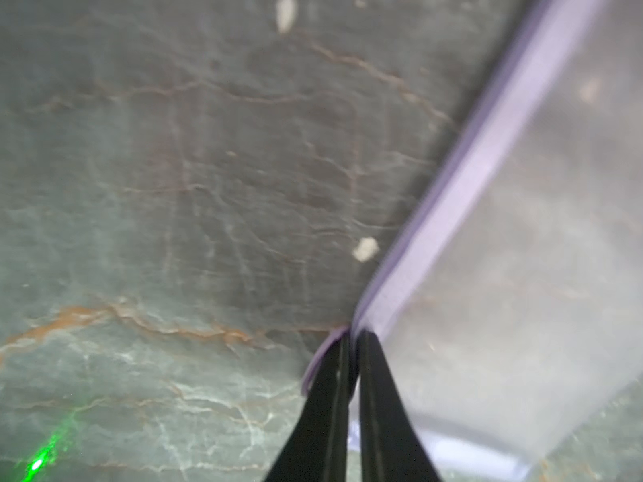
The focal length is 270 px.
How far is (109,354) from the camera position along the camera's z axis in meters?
0.104

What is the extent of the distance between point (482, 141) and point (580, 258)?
0.053m

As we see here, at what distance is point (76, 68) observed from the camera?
0.224ft

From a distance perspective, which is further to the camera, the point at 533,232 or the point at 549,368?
the point at 549,368

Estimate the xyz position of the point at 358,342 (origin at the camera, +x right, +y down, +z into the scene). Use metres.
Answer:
(0.013, 0.033, 0.093)

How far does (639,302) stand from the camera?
0.087 m

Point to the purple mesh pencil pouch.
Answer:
(544, 270)

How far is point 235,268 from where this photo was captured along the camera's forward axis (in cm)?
8.8

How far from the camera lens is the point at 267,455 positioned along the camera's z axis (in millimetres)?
126

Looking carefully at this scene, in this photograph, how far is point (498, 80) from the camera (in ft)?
0.207

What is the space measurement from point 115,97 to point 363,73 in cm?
6.1

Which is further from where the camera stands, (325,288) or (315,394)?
(325,288)

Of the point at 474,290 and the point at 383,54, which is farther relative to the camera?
the point at 474,290

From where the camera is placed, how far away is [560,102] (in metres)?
0.064

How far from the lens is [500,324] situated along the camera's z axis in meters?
0.093

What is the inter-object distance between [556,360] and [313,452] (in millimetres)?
105

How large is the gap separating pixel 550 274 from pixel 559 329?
2.5cm

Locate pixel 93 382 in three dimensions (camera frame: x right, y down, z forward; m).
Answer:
(-0.083, 0.048, 0.109)
